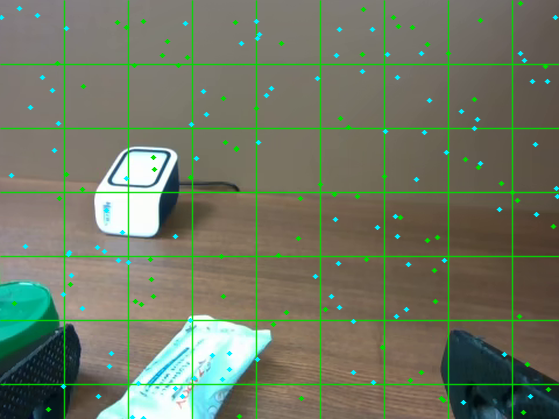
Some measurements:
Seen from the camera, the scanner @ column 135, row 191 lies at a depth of 48.1 cm.
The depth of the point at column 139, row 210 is 47.7 cm.
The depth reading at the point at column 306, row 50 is 53.0 cm.
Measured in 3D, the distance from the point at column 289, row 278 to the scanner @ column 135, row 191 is 22.8 cm.
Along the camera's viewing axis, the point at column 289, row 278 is 42.8 cm out.
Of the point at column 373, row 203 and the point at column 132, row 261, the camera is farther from the point at column 373, row 203.
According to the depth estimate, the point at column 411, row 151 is 58.5 cm from the camera.
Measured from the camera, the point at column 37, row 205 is 56.9 cm away.
